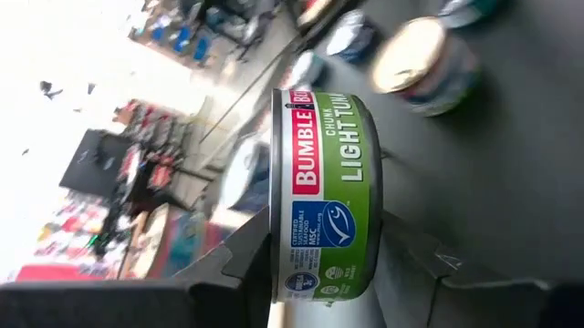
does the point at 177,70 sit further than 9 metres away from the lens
No
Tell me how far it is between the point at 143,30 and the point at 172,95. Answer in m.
1.10 metres
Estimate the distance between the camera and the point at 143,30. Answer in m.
4.74 metres
